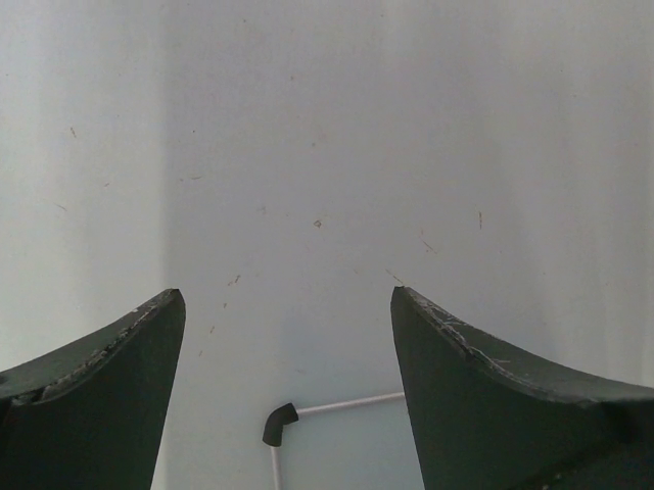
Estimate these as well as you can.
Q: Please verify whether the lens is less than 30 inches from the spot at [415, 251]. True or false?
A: True.
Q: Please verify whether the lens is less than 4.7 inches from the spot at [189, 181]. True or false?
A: False.
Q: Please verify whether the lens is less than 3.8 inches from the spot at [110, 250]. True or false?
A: False.
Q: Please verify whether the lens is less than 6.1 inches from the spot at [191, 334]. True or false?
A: False.
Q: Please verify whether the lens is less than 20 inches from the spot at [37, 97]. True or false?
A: True.
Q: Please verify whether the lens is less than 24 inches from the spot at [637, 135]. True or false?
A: True.
